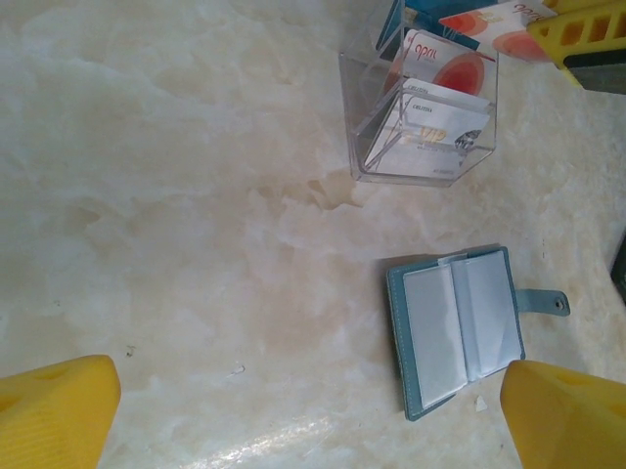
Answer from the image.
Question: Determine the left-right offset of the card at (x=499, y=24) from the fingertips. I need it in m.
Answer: right 0.100 m

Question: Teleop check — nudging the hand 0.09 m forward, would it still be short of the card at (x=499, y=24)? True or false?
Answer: true

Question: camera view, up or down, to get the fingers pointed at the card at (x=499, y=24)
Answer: up

